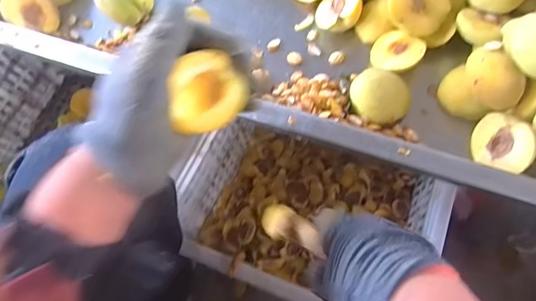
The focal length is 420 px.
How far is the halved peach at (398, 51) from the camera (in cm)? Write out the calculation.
Endpoints: (370, 51), (426, 51)
True size: about 6.1 cm
Size in the image = 426 - 370 = 56 px
Depth = focal length * true size / size in the image = 420 * 6.1 / 56 = 45.8 cm
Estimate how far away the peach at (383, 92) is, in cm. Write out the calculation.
Endpoints: (349, 96), (411, 96)
True size: about 6.4 cm
Size in the image = 411 - 349 = 62 px
Depth = focal length * true size / size in the image = 420 * 6.4 / 62 = 43.4 cm
